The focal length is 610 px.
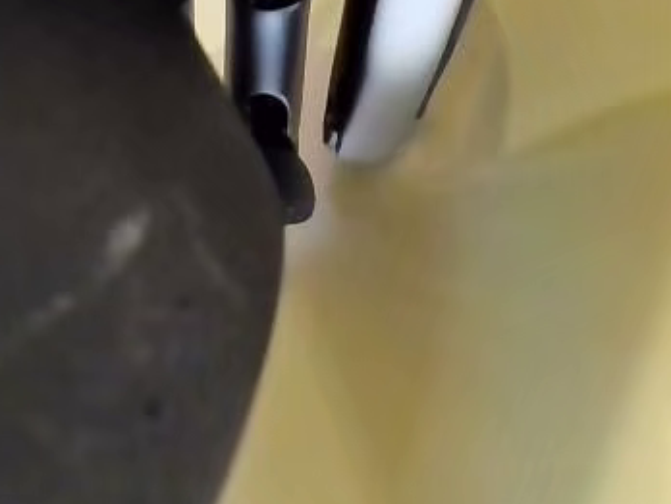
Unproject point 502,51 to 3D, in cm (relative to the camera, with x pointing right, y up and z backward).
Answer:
(3.5, 4.3, -13.7)

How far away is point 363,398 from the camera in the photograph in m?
0.13

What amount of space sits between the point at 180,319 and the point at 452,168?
3.73 inches

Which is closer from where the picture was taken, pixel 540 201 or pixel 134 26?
pixel 134 26

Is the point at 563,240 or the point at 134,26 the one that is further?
the point at 563,240

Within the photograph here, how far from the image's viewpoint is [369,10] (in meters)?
0.09

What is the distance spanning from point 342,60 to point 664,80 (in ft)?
0.20

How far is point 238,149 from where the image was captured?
0.06 m

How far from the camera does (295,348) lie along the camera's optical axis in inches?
5.36

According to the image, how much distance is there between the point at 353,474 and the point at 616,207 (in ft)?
0.23

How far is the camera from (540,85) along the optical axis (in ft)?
0.43

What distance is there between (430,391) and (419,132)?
5.6 centimetres

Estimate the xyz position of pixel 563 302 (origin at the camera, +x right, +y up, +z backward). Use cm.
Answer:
(4.1, -0.9, -12.3)

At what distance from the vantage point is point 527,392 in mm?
121

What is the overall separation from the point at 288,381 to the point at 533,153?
0.226ft

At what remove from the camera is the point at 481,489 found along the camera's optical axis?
0.12 metres

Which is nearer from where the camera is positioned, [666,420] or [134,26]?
[134,26]

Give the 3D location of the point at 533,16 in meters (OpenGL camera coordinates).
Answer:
(0.040, 0.049, -0.136)

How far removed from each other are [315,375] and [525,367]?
4.1 centimetres

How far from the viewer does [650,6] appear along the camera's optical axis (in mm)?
129

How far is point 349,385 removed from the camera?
0.13 meters
